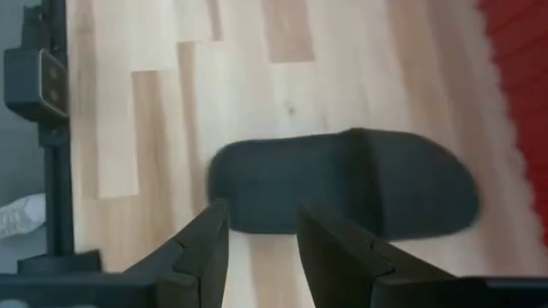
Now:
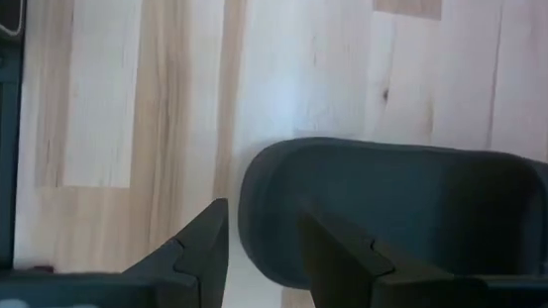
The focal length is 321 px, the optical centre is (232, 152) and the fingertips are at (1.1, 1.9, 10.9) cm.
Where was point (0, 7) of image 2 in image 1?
[59, 102]
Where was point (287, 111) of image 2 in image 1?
[228, 131]
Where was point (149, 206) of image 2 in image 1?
[152, 205]
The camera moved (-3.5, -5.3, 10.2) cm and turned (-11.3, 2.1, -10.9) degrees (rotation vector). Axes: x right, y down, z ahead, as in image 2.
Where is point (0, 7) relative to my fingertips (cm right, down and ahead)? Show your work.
Match in image 1: (59, 102)
Lens distortion: small
Without the rotation = (59, 102) rotated by (11.3, -2.1, 10.9) degrees = (52, -4)
Shift in x = 52 − 0 = 52 px
Pixels from centre = 52 − 232 = -180 px
Depth = (focal length × move right − pixels from centre × move ahead) ÷ shift = (321 × (-3.5) − (-180) × 10.2) ÷ 52 = (-1123.5 − (-1836)) ÷ 52 = 712.5 ÷ 52 = 13.7 cm
Right of the camera = (x − centre x) × depth ÷ focal length = (0 − 232) × 13.7 ÷ 321 = -9.9 cm
Down from the camera = (y − centre y) × depth ÷ focal length = (7 − 152) × 13.7 ÷ 321 = -6.2 cm
From the fingertips = (right, down, depth) − fingertips = (-9.9, -6.2, 13.7) − (1.1, 1.9, 10.9) = (-11.0, -8.1, 2.8) cm
Between the fingers? no
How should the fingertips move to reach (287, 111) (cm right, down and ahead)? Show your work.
Match in image 1: (228, 131)
Lens distortion: small
Without the rotation = (228, 131) rotated by (11.3, -2.1, 10.9) degrees = (226, 65)
Shift in x = 226 − 287 = -61 px
Pixels from centre = 226 − 232 = -6 px
Depth = (focal length × move right − pixels from centre × move ahead) ÷ shift = (321 × (-3.5) − (-6) × 10.2) ÷ (-61) = (-1123.5 − (-61.2)) ÷ (-61) = -1062.3 ÷ (-61) = 17.4 cm
Right of the camera = (x − centre x) × depth ÷ focal length = (287 − 232) × 17.4 ÷ 321 = 3.0 cm
Down from the camera = (y − centre y) × depth ÷ focal length = (111 − 152) × 17.4 ÷ 321 = -2.2 cm
From the fingertips = (right, down, depth) − fingertips = (3.0, -2.2, 17.4) − (1.1, 1.9, 10.9) = (1.9, -4.1, 6.5) cm
Between the fingers? no
